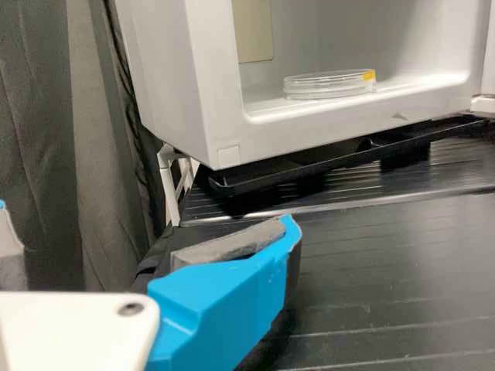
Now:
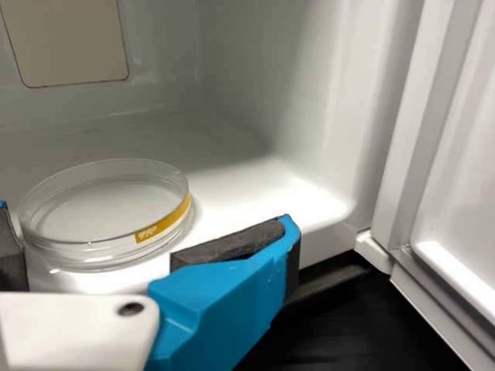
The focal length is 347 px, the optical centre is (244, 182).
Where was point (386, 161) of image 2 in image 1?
[487, 40]
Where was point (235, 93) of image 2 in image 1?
[353, 48]
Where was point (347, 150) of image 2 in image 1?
[461, 39]
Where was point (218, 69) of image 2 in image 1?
[335, 38]
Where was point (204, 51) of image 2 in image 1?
[320, 30]
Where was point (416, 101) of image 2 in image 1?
out of view
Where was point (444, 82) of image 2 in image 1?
out of view
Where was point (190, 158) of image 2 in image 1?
hidden
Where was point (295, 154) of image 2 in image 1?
[416, 64]
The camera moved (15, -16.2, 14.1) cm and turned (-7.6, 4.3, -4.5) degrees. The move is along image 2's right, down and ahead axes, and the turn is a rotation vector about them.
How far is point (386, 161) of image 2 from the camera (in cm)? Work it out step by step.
In image 1: (487, 40)
Lens distortion: small
Without the rotation = (487, 40) rotated by (7.6, -4.3, 4.5) degrees = (475, 11)
Disparity in y = 11 - 161 = -150 px
Pixels from centre = 11 - 182 = -171 px
Depth = (focal length * move down - pixels from centre * move ahead) / disparity = (347 * (-16.2) - (-171) * 14.1) / (-150) = (-5621.4 - (-2411.1)) / (-150) = -3210.3 / (-150) = 21.4 cm
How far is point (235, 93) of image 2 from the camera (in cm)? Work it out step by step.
In image 1: (353, 48)
Lens distortion: small
Without the rotation = (353, 48) rotated by (7.6, -4.3, 4.5) degrees = (343, 4)
Disparity in x = 343 - 235 = 108 px
Pixels from centre = 343 - 244 = 99 px
Depth = (focal length * move right - pixels from centre * move ahead) / disparity = (347 * 15 - 99 * 14.1) / 108 = (5205 - 1395.9) / 108 = 3809.1 / 108 = 35.3 cm
